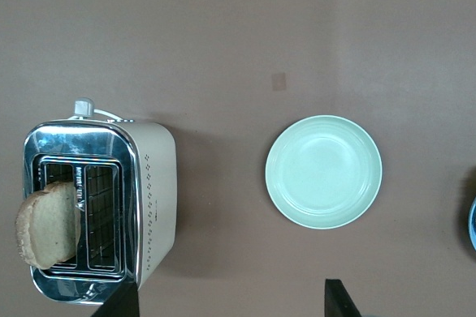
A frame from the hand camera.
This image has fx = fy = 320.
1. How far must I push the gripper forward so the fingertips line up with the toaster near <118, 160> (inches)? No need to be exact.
9 inches.
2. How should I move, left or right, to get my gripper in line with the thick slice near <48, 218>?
Left.
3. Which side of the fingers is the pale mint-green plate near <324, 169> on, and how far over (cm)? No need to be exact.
13 centimetres to the right.
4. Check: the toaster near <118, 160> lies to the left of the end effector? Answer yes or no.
Yes.
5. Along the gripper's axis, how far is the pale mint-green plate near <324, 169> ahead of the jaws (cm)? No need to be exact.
39 centimetres.
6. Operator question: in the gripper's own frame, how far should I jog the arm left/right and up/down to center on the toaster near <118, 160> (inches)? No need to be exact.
6 inches to the left; 2 inches up.
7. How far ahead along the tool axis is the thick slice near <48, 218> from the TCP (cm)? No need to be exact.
22 centimetres.
